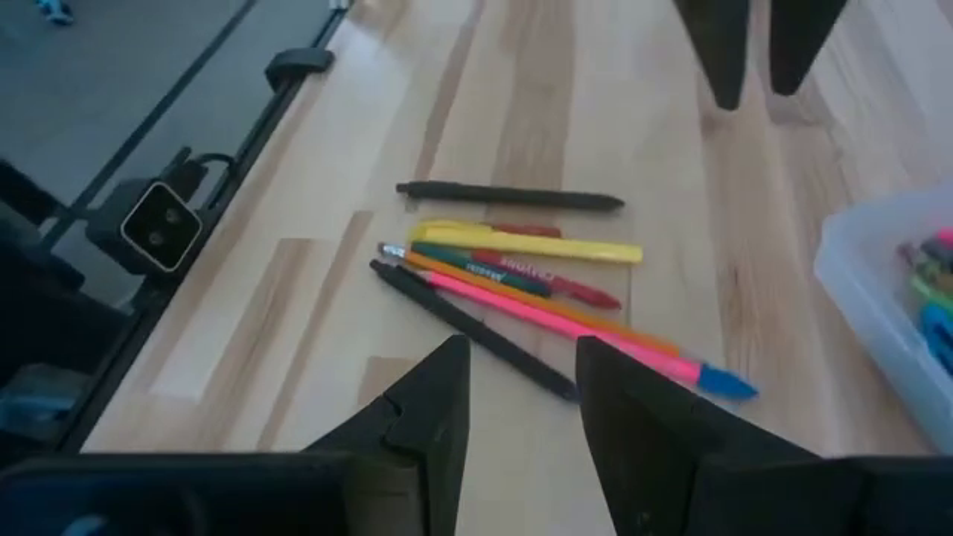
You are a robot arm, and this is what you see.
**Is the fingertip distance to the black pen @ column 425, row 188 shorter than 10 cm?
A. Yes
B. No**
B

